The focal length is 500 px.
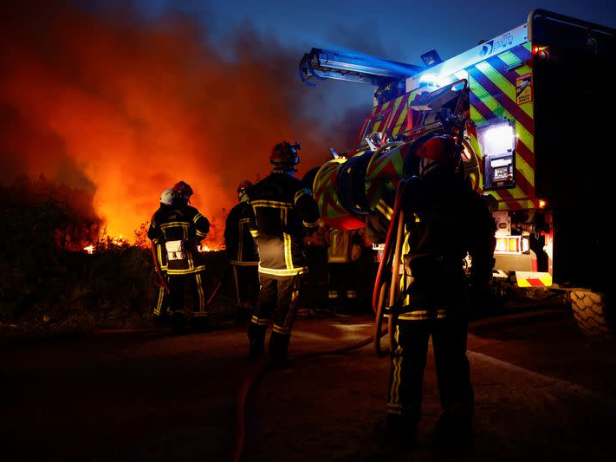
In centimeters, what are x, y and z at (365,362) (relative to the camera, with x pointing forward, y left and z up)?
(432, -50, -115)

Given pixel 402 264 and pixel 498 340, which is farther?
pixel 498 340

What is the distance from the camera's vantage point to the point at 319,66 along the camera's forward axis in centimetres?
689

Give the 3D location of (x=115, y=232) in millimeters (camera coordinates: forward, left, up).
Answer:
(16974, 6541, -59)

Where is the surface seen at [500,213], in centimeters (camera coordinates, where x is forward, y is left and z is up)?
(493, -192, 17)

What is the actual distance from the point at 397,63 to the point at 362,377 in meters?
4.80

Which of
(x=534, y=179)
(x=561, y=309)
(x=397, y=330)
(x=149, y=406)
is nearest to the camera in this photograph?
(x=397, y=330)

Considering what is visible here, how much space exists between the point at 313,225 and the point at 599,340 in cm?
295

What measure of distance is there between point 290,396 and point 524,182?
2997mm

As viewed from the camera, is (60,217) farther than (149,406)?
Yes

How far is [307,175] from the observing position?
20.3 feet

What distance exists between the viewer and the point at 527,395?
132 inches

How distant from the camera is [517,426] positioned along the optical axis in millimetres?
2844

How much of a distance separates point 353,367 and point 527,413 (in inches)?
58.6

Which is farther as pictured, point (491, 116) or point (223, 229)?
point (223, 229)

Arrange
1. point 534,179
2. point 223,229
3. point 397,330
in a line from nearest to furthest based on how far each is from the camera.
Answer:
point 397,330 → point 534,179 → point 223,229

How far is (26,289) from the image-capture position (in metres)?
7.07

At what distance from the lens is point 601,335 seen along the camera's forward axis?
466cm

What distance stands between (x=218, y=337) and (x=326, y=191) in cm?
207

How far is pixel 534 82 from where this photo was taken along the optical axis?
15.4ft

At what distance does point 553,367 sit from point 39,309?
6538 mm

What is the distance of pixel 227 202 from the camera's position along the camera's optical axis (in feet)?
59.6

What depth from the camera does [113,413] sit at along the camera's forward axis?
318 centimetres
